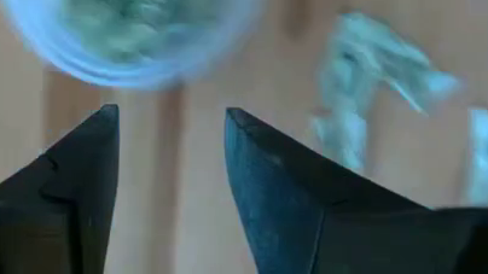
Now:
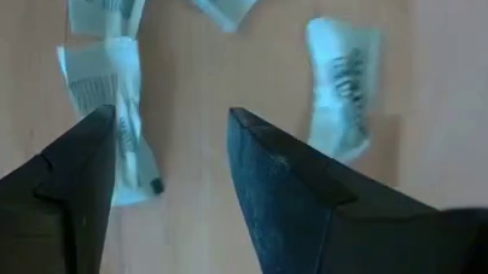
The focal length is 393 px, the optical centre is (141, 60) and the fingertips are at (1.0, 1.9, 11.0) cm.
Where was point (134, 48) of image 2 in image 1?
[363, 124]
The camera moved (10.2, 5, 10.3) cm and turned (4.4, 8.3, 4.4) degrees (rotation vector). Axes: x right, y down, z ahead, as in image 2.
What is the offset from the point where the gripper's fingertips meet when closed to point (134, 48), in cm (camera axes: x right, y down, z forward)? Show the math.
Match in image 1: (363, 124)
Lens distortion: small
Without the rotation = (363, 124) rotated by (-4.4, -8.3, -4.4) degrees = (301, 136)
Parallax in x = 301 - 134 = 167 px
Pixels from centre = 301 - 141 = 160 px
Depth = (focal length × move right - pixels from centre × move ahead) / parallax = (393 × 10.2 - 160 × 10.3) / 167 = (4008.6 - 1648) / 167 = 2360.6 / 167 = 14.1 cm
Right of the camera = (x - centre x) × depth / focal length = (134 - 141) × 14.1 / 393 = -0.3 cm
Down from the camera = (y - centre y) × depth / focal length = (48 - 60) × 14.1 / 393 = -0.4 cm
From the fingertips = (right, down, depth) - fingertips = (-0.3, -0.4, 14.1) - (1.0, 1.9, 11.0) = (-1.3, -2.3, 3.1) cm
Between the fingers? no
